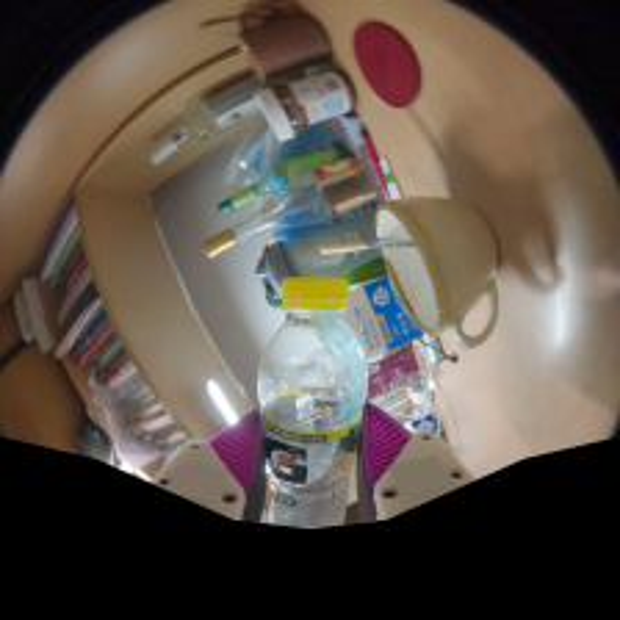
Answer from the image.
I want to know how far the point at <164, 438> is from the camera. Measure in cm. 41.6
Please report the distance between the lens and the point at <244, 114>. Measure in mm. 275
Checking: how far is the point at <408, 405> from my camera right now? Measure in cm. 58.6
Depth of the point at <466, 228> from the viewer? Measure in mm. 107
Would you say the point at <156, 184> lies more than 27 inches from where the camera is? No
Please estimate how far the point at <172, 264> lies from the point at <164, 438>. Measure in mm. 430
